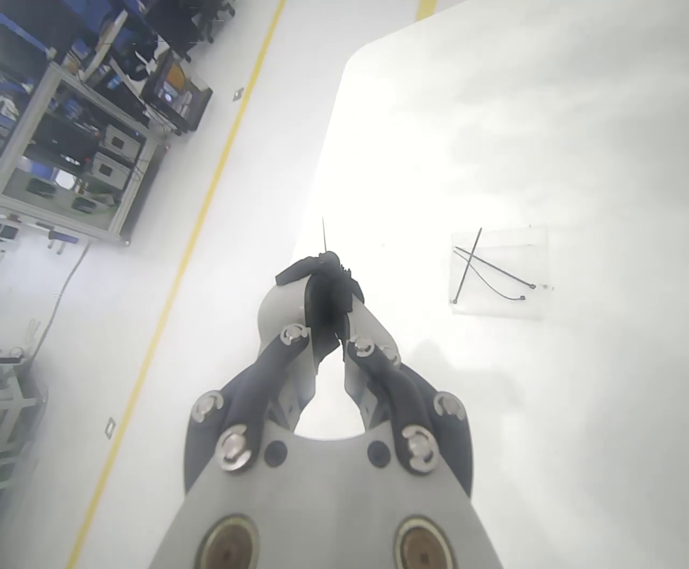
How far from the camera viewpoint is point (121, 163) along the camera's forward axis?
243.7 centimetres

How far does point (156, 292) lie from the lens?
2.038m

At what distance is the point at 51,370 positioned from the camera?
2675 mm

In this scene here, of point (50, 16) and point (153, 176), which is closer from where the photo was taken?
point (50, 16)

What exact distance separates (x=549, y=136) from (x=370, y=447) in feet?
1.447

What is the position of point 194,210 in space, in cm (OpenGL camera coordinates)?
(-120.6, 63.0, -210.7)

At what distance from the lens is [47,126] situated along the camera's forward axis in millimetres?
2300

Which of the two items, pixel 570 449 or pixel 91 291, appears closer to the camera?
pixel 570 449

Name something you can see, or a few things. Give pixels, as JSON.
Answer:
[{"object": "thin black zip tie", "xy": [324, 233]}, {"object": "clear tray", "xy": [506, 307]}]

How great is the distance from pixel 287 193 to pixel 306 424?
148.2 centimetres

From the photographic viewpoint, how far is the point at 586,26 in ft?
1.078

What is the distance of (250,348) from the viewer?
1382mm

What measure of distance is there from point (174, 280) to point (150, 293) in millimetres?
335

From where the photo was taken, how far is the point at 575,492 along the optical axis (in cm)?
22.5

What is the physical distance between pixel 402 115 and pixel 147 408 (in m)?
2.233

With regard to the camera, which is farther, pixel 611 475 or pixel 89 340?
pixel 89 340

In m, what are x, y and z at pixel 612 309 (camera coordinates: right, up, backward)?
(0.287, -0.027, -0.245)

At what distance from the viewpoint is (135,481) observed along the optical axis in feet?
5.049
